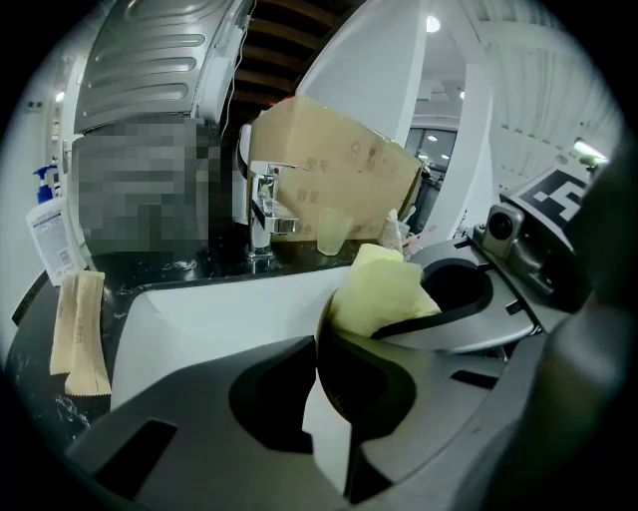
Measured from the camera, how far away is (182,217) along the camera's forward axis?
397 mm

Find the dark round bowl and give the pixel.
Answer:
(324, 335)

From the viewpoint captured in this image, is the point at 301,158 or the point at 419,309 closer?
the point at 419,309

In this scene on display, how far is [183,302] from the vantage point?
0.167 meters

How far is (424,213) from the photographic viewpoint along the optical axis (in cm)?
140.0

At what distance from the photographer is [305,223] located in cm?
38.6

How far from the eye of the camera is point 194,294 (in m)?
0.183

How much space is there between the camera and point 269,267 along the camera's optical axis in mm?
261

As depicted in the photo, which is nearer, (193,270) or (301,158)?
(193,270)

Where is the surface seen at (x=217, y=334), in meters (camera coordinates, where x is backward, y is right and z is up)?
(-0.150, -0.123, -0.097)

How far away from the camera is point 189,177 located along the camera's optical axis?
35.1 cm

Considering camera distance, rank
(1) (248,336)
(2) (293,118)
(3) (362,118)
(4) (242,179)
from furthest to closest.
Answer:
1. (4) (242,179)
2. (3) (362,118)
3. (2) (293,118)
4. (1) (248,336)

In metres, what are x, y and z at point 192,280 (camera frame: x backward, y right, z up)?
(-0.188, -0.193, -0.039)

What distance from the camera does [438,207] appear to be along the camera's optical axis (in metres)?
1.096

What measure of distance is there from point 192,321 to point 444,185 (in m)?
1.668

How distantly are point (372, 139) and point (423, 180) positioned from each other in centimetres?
139.2

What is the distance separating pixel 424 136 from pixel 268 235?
230.13 inches

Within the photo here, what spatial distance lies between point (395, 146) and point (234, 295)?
550mm
